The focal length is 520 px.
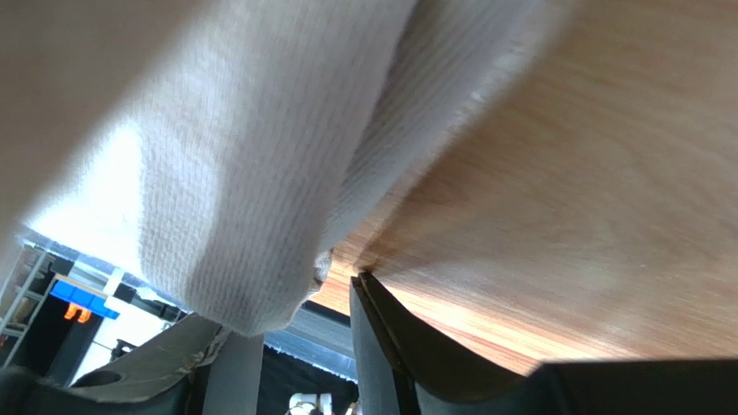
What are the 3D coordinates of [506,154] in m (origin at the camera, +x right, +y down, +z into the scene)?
(0.016, -0.006, 0.065)

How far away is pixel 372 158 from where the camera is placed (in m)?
0.07

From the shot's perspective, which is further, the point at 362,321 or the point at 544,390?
the point at 362,321

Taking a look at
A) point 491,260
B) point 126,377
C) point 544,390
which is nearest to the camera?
point 544,390

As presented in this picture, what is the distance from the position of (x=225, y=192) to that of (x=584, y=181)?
0.144ft

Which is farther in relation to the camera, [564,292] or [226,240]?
[564,292]

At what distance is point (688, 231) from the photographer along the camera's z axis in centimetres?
6.7

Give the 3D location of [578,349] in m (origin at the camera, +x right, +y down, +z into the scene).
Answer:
(0.053, 0.037, 0.140)

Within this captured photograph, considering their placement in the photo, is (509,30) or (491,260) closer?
(509,30)

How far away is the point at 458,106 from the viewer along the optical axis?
5.8 centimetres

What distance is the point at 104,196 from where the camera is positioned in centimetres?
7.3

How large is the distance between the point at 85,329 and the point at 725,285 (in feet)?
12.92

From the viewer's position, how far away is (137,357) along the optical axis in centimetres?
7.9

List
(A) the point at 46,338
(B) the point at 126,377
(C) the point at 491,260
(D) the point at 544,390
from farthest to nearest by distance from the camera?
(A) the point at 46,338
(C) the point at 491,260
(B) the point at 126,377
(D) the point at 544,390

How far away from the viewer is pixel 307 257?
0.08 meters

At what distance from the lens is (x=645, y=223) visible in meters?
0.07

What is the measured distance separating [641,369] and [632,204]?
0.03 m

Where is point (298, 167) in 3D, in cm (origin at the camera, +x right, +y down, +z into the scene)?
(-0.9, -0.5, 6.3)

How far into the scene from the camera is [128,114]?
61 mm

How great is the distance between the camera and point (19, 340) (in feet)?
11.64

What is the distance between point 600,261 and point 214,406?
6.2 cm
